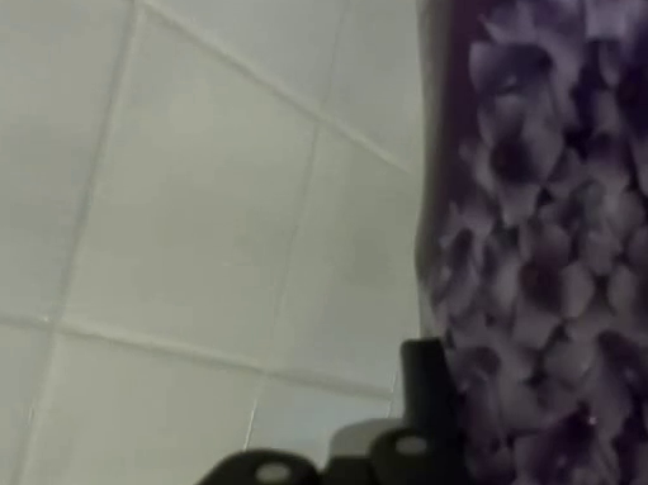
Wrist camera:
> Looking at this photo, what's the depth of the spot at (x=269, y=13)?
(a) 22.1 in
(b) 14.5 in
b
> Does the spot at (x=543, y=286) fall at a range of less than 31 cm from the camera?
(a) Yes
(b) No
a
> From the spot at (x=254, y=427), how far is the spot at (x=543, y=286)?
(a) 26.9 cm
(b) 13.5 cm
a
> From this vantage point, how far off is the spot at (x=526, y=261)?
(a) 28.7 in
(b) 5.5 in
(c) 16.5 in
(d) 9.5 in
b
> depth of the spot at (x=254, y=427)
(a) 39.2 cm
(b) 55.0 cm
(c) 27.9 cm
a
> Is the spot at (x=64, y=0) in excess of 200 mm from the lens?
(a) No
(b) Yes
b
